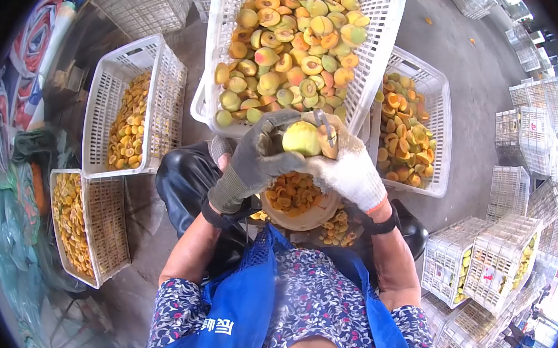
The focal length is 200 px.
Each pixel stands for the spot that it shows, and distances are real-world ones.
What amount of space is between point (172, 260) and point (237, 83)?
39.3cm

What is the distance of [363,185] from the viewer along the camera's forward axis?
0.248m

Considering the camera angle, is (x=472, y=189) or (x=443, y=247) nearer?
(x=443, y=247)

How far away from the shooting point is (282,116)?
260mm

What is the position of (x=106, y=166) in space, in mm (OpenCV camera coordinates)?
(-743, -51, 638)

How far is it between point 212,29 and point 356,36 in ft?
1.038

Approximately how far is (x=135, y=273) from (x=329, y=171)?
1.143 meters

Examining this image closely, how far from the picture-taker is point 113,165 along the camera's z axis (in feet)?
2.154

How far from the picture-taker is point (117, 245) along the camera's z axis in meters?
0.696

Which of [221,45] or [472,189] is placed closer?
[221,45]

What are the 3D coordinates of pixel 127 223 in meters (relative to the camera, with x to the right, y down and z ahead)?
(-0.747, 0.225, 0.772)

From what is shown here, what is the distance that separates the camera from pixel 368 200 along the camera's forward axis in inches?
9.99

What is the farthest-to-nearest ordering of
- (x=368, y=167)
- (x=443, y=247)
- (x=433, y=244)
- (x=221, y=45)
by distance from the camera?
(x=433, y=244), (x=443, y=247), (x=221, y=45), (x=368, y=167)

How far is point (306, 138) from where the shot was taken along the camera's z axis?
254 mm

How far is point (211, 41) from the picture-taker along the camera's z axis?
32.5 centimetres

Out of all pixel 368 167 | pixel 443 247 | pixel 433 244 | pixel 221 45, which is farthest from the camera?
pixel 433 244

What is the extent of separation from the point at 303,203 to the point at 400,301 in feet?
1.715

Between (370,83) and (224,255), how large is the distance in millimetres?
482

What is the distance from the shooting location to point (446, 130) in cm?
55.7

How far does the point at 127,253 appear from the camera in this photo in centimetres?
75.6

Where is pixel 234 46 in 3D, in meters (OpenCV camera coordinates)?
(-0.109, -0.312, 0.412)

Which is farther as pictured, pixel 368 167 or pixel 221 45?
pixel 221 45

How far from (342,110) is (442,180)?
463 mm
